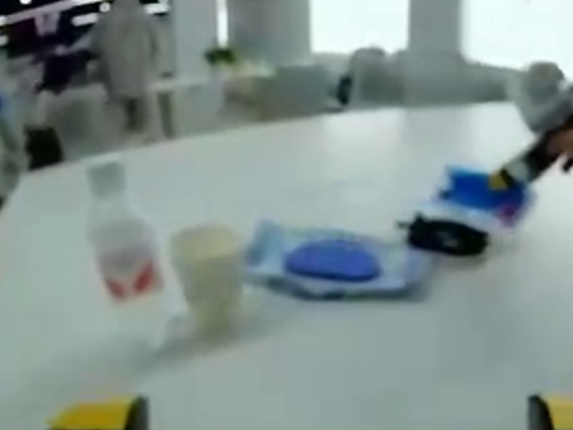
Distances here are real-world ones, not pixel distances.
[request] Pixel column 282, row 249 and pixel column 178, row 13: distance?
[reply] 226.4 in
[request] Determine whether the worktop at column 336, row 358 is located at a distance greater than 7.1 in from the camera. (yes/no)
[reply] Yes
[request] Is it pixel column 444, row 349 or pixel column 256, row 288 that's farther from the camera?
[reply] Pixel column 256, row 288
